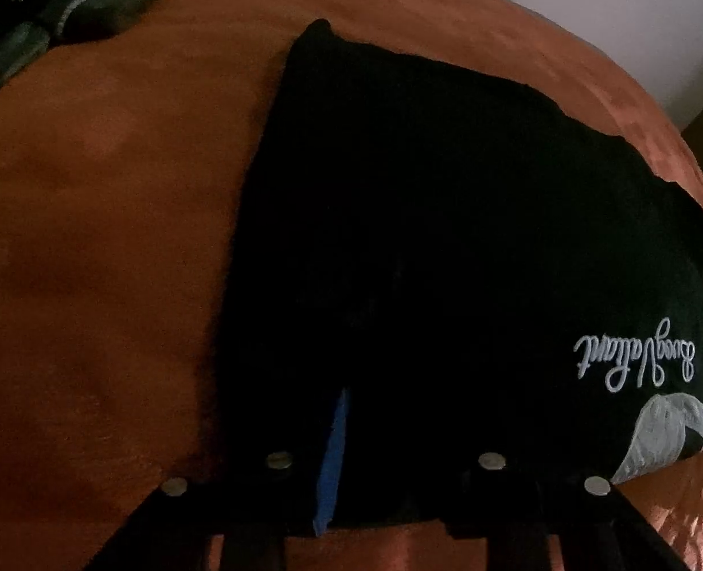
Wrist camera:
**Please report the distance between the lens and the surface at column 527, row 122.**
Estimated at 222 millimetres.

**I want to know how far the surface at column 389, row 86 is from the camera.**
About 204 millimetres.

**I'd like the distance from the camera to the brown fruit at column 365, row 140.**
The camera can't see the brown fruit from here.

